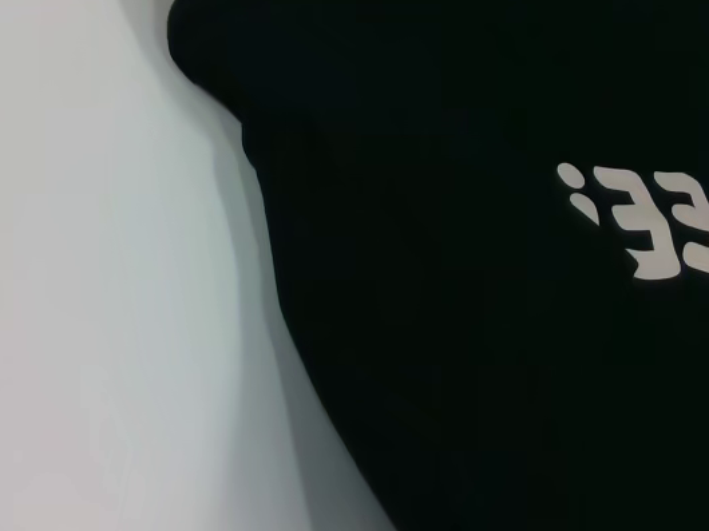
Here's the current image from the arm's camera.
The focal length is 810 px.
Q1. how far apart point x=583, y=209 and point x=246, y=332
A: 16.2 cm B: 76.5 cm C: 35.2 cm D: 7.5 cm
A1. A: 16.2 cm

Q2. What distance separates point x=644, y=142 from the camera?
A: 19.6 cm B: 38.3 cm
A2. B: 38.3 cm

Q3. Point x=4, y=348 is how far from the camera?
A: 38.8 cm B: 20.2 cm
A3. B: 20.2 cm

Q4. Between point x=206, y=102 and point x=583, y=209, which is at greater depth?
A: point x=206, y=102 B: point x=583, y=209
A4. B: point x=583, y=209

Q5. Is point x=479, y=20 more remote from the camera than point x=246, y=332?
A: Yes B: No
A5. A: Yes

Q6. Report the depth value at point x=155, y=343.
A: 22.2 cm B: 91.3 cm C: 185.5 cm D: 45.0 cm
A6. A: 22.2 cm

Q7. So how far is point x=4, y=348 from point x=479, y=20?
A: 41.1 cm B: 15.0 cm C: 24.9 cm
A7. C: 24.9 cm

